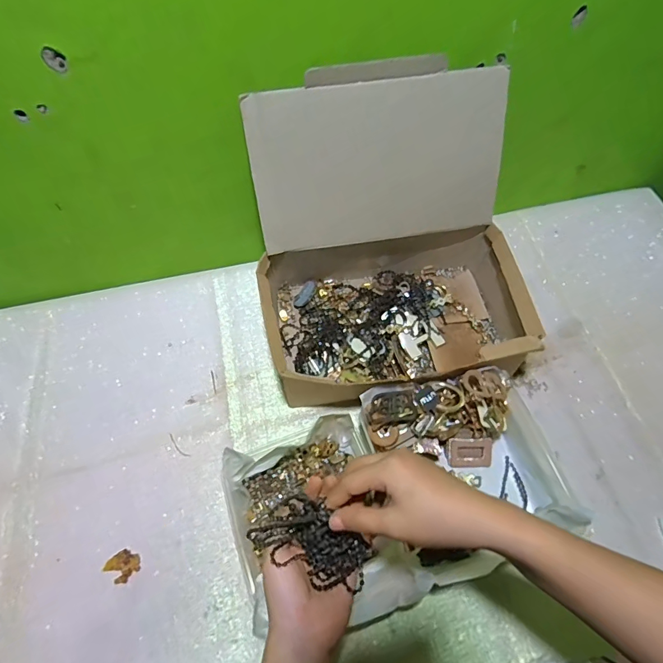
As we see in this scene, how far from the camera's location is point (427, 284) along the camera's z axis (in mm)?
651

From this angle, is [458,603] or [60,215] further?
[60,215]

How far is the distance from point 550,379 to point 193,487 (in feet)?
1.632

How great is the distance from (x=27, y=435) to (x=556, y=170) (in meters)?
0.887

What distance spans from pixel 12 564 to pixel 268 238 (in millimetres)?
495

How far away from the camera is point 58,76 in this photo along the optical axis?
1.381 feet

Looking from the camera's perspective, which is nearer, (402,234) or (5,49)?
(5,49)

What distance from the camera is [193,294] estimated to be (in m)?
0.683

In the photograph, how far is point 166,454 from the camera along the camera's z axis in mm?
552

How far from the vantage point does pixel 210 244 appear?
2.067 feet

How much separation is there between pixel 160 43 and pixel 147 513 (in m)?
0.521

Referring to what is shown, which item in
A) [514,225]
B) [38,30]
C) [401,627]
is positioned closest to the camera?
[38,30]

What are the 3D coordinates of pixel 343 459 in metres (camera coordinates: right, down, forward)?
(0.014, 0.153, 0.510)

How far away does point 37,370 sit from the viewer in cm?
61.5

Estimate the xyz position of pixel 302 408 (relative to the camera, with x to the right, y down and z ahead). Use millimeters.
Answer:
(-40, 105, 582)

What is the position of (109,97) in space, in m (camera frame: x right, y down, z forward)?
(-0.235, -0.247, 0.450)

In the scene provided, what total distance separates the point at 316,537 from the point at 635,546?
1.273 ft

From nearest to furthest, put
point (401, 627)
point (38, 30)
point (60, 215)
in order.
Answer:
1. point (38, 30)
2. point (401, 627)
3. point (60, 215)

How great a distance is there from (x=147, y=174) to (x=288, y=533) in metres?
0.441

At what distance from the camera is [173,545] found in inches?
19.79

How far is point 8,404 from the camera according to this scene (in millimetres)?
585

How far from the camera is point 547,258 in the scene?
69.3 centimetres

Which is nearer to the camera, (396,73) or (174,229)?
(396,73)
